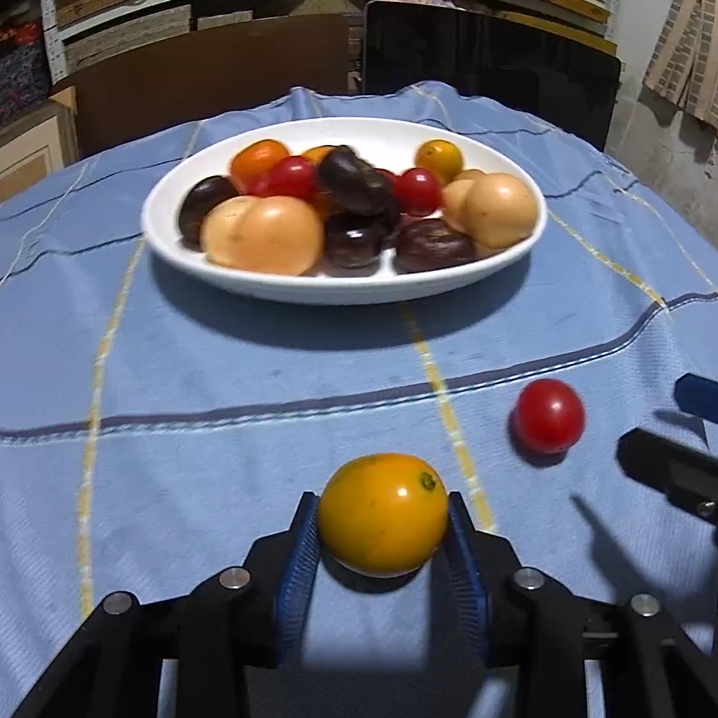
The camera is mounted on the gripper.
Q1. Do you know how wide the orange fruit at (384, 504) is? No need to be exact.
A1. 4 cm

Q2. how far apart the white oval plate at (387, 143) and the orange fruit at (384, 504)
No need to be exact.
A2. 32 cm

